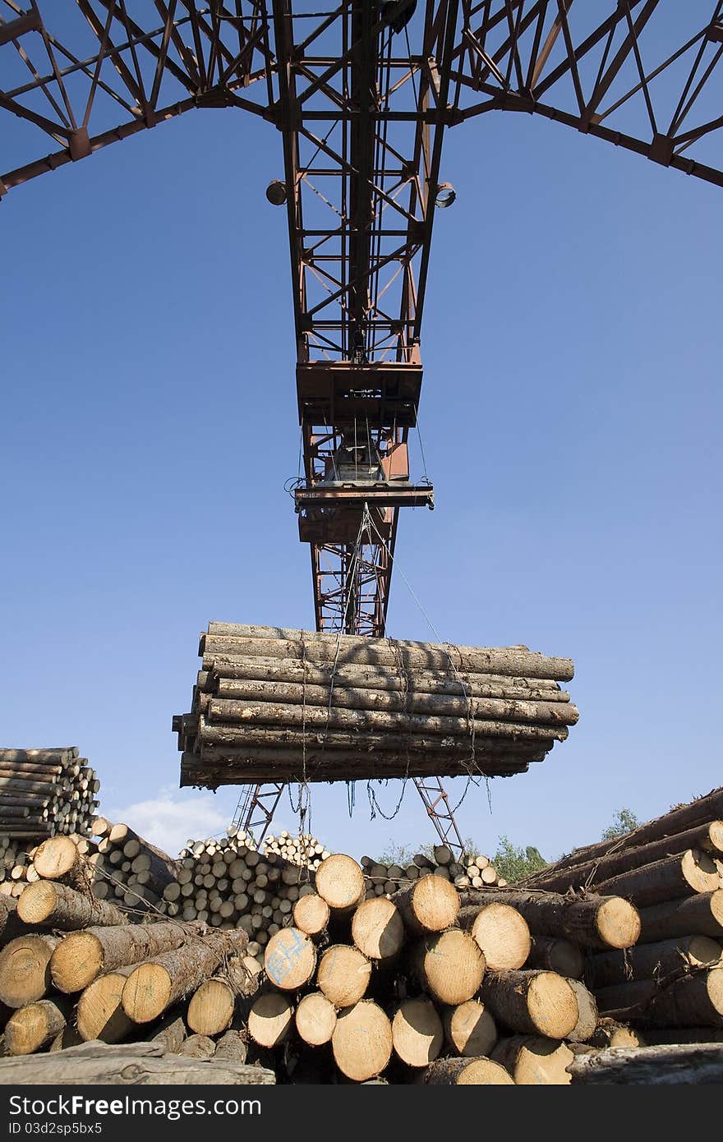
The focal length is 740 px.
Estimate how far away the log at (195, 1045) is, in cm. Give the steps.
Edge pixels: (180, 1047), (215, 1047)
Physical size ≈ 24.5 cm
Apparent size = 215 - 180 = 35 px
Depth = focal length × physical size / apparent size = 740 × 24.5 / 35 = 518.0 cm
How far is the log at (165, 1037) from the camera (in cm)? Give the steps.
Edge pixels: (181, 1017), (164, 1051)
Physical size ≈ 26.6 cm
Apparent size = √((181 - 164)² + (1051 - 1017)²) = 38 px
Depth = focal length × physical size / apparent size = 740 × 26.6 / 38 = 518.0 cm
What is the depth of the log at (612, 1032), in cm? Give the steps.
Edge pixels: (588, 1042), (643, 1040)
Physical size ≈ 37.2 cm
Apparent size = √((643 - 588)² + (1042 - 1040)²) = 55 px
Depth = focal length × physical size / apparent size = 740 × 37.2 / 55 = 500.5 cm
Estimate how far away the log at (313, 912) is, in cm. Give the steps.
Edge pixels: (311, 893), (311, 937)
Physical size ≈ 32.9 cm
Apparent size = 937 - 893 = 44 px
Depth = focal length × physical size / apparent size = 740 × 32.9 / 44 = 553.3 cm
